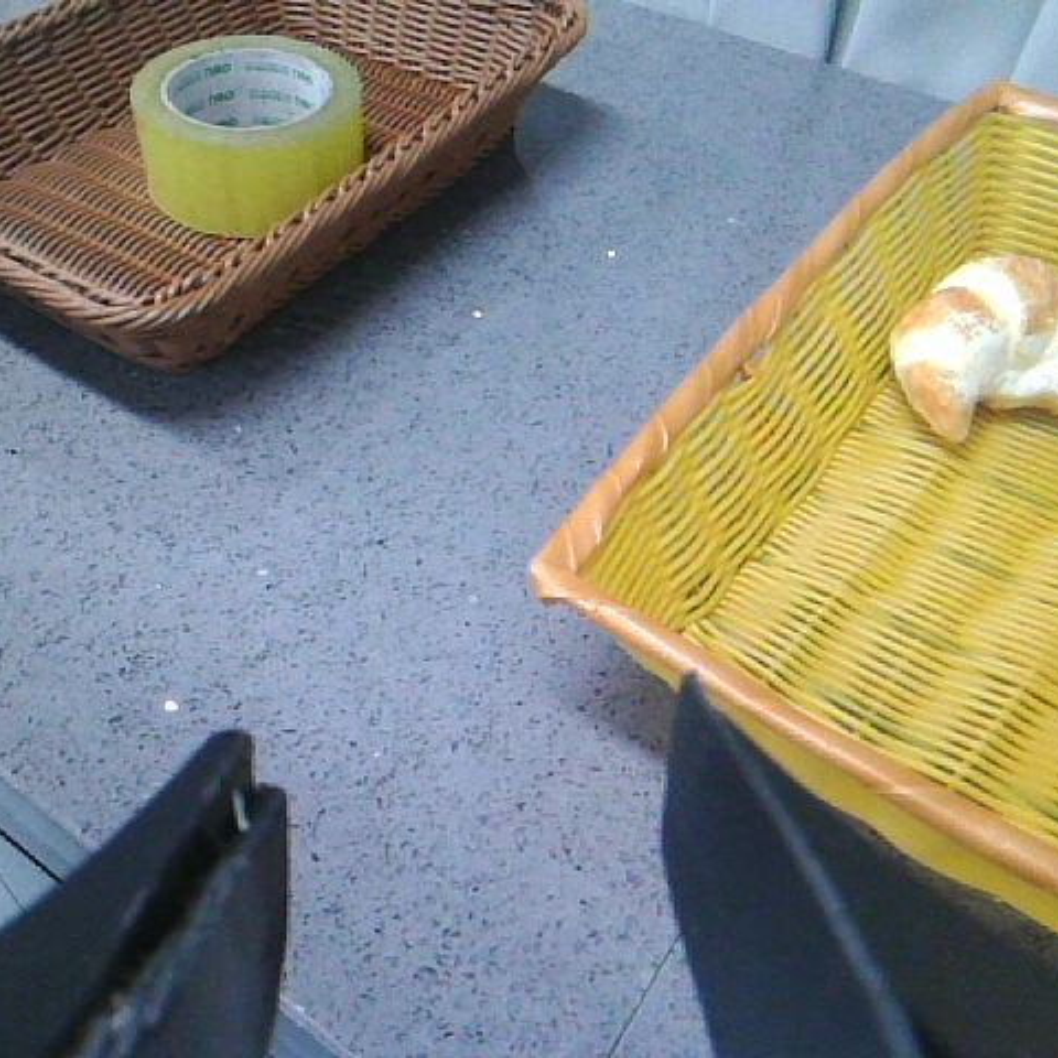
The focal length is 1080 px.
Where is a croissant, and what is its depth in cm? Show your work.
Location: (1026, 344)
Edge pixels: (1018, 408), (1028, 256)
Span in the image = √((1028 − 1018)² + (408 − 256)²) = 152 px
True span ≈ 6.0 cm
Distance = focal length × true span ÷ span in the image = 1080 × 6.0 ÷ 152 = 42.6 cm
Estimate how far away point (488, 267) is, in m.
0.537
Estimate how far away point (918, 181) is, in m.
0.474
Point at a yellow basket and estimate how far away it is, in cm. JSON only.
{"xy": [807, 598], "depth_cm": 38.6}
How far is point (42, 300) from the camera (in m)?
0.418
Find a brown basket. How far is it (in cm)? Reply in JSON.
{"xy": [16, 221], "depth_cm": 53.8}
